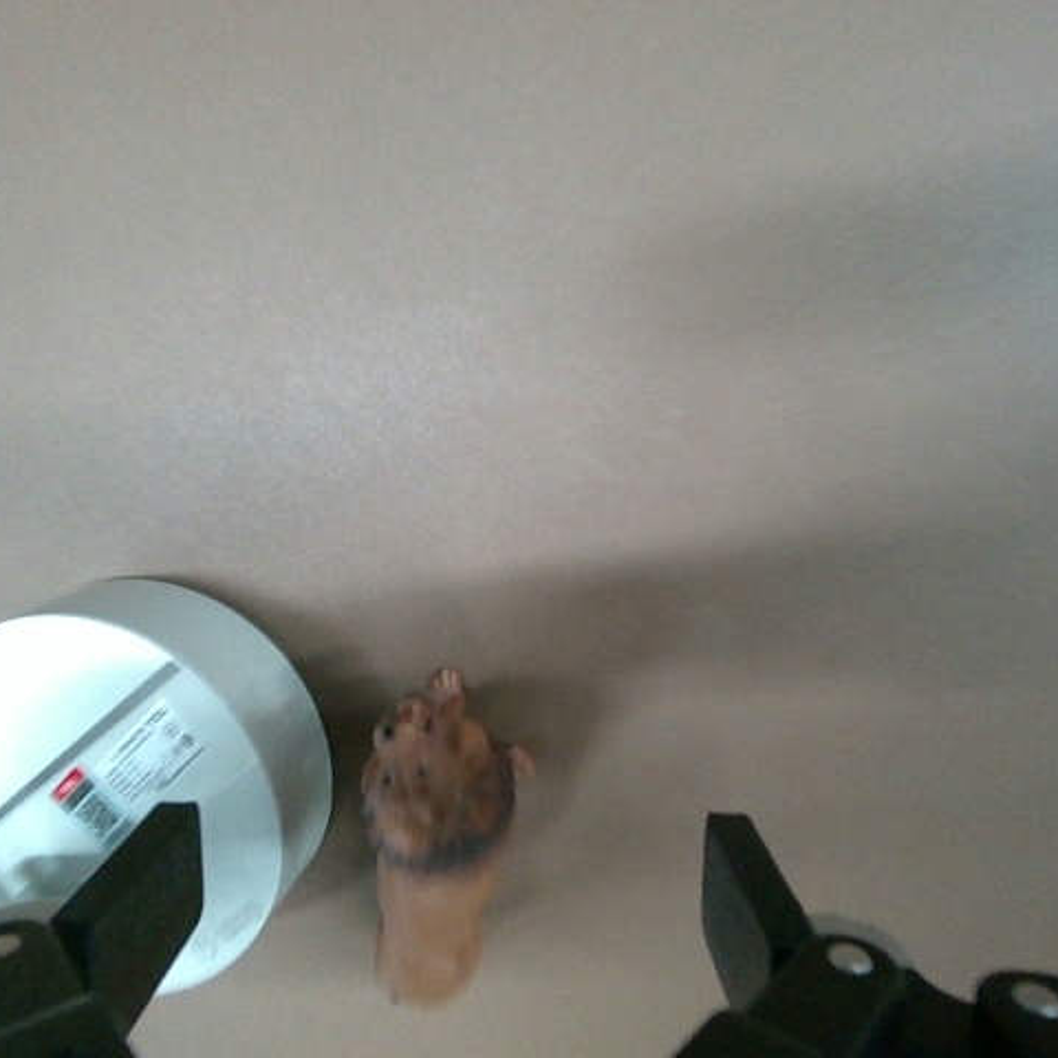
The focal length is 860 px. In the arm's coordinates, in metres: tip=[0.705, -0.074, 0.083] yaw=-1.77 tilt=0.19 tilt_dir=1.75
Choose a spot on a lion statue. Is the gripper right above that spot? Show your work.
Lion statue: at (435, 849)
Spot straight below the gripper: (474, 815)
Offset right in the image ≈ -0.007 m
Offset up in the image ≈ -0.005 m
Image right, in the arm's axes = (cos(yaw), sin(yaw)) = (cos(-1.77), sin(-1.77)) = (-0.198, -0.980)
Image up, in the arm's axes = (-sin(yaw), cos(yaw)) = (0.980, -0.198)
Move = offset right · image right + offset up · image up = -0.007 · (-0.198, -0.980) + (-0.005) · (0.980, -0.198) = (-0.004, 0.008) m
Goal = tip + move = (0.705, -0.074) + (-0.004, 0.008) = (0.701, -0.066) m
Distance to move = √((-0.004)² + 0.008²) = 0.009 m
Lined up (within 0.02 m)? 0.009 < 0.02, so yes
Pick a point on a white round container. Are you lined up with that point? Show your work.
White round container: at (104, 772)
Spot straight below the gripper: (474, 815)
Offset right in the image ≈ -0.118 m
Offset up in the image ≈ -0.016 m, ignoring height (the point only appears above the landing spot because of the viewpoint)
Image right, in the arm's axes = (cos(yaw), sin(yaw)) = (cos(-1.77), sin(-1.77)) = (-0.198, -0.980)
Image up, in the arm's axes = (-sin(yaw), cos(yaw)) = (0.980, -0.198)
Move = offset right · image right + offset up · image up = -0.118 · (-0.198, -0.980) + (-0.016) · (0.980, -0.198) = (0.008, 0.119) m
Goal = tip + move = (0.705, -0.074) + (0.008, 0.119) = (0.713, 0.045) m
Distance to move = √(0.008² + 0.119²) = 0.119 m
Lined up (within 0.02 m)? 0.119 ≥ 0.02, so no
